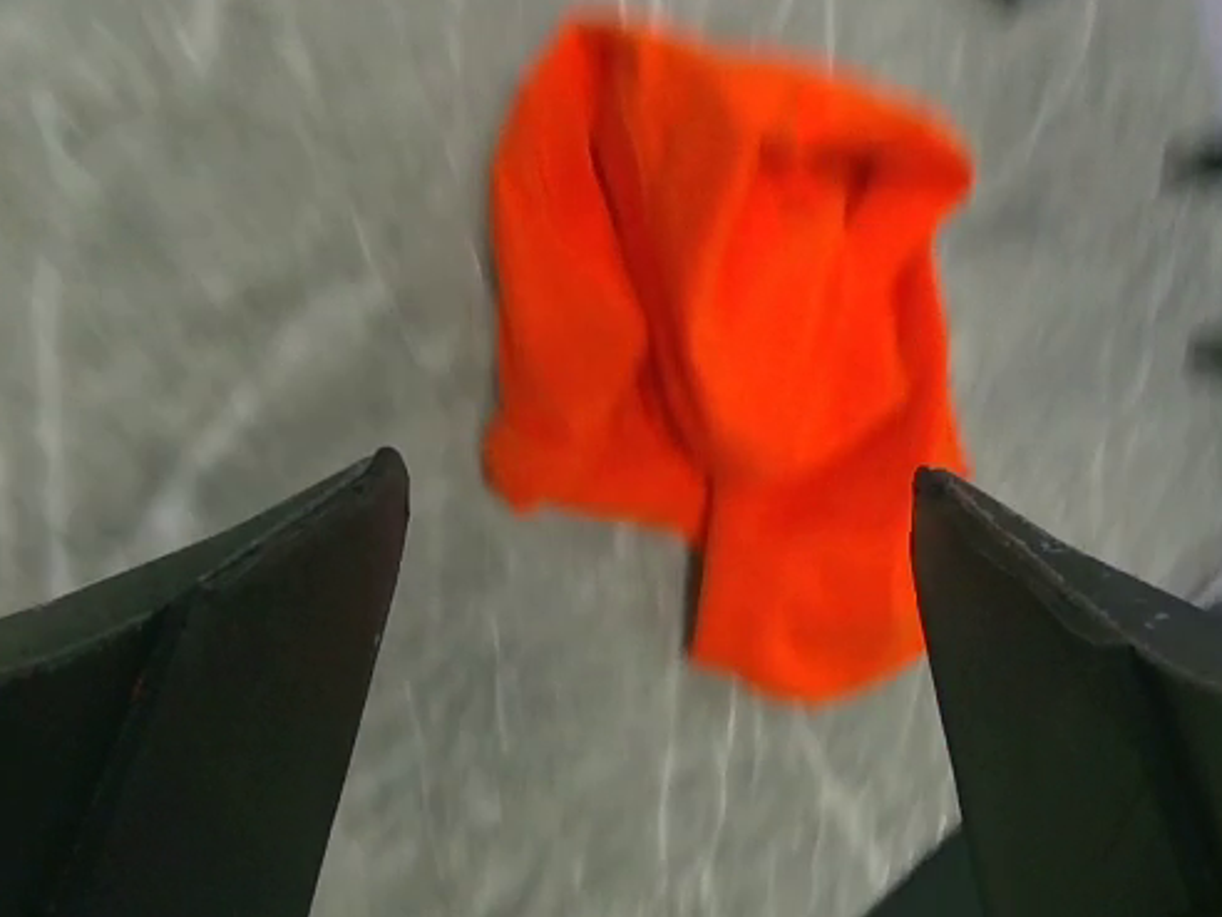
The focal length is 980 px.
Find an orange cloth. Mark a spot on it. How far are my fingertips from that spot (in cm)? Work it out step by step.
Where the fingertips would meet: at (655, 485), depth ≈ 14.9 cm
Orange cloth: at (724, 326), depth ≈ 31.5 cm
Forward = object depth − fingertip depth = 31.5 − 14.9 = 16.6 cm
Right of the fingertips ≈ 1.5 cm
Down from the fingertips ≈ -3.1 cm
Distance = √(forward² + right² + down²) = √(16.6² + 1.5² + (-3.1)²) = 17.0 cm
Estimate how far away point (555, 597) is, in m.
0.339
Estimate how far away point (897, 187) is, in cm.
36.0
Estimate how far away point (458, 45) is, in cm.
33.3
